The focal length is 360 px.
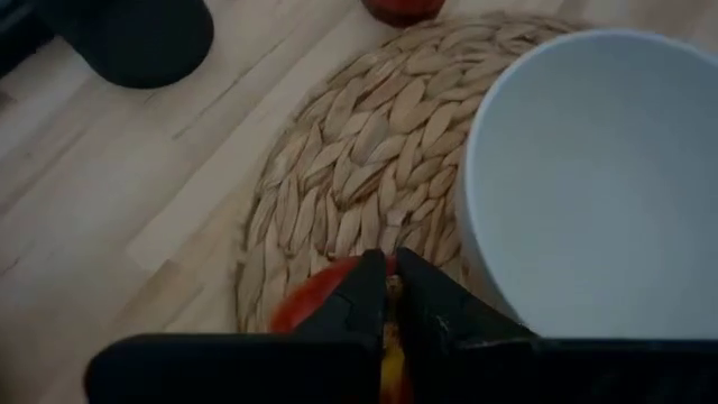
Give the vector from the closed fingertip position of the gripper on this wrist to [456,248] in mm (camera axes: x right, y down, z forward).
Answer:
(42, 5, 91)

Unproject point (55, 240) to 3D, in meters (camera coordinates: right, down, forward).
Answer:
(-0.164, 0.019, 0.193)

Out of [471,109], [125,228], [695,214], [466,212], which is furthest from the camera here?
[471,109]

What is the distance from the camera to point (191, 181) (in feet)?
0.679

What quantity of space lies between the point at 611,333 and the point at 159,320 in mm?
214

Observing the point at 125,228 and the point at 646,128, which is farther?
the point at 125,228

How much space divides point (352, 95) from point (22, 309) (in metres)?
0.210

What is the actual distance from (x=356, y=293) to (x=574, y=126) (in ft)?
0.497

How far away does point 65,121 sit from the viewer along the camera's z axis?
8.26 inches

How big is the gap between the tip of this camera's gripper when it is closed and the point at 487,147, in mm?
69

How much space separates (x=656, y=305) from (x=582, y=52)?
11.8 centimetres

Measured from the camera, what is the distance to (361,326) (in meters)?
0.062

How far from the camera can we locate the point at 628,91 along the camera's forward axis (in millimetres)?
166

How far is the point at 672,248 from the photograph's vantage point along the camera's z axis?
6.64 inches

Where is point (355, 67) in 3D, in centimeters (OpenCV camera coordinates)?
(-0.4, -8.7, 22.9)

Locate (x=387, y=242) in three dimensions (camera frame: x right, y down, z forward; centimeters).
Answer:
(1.4, 2.0, 19.8)

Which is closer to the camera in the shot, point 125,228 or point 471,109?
point 125,228

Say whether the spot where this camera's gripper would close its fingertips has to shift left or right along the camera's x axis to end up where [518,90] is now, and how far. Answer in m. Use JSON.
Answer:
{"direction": "right", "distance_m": 0.058}

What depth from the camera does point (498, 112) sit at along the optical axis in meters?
0.149

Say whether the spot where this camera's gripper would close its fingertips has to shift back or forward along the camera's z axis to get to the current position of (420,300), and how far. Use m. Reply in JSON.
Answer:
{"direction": "back", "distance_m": 0.034}

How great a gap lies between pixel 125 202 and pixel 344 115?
0.134 meters

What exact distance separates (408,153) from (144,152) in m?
0.154

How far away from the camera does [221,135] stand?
21.5 cm

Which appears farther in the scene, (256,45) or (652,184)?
(256,45)

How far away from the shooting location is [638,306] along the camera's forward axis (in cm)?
16.1

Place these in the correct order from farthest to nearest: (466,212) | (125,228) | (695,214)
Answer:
(125,228), (695,214), (466,212)

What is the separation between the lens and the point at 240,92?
0.223 metres
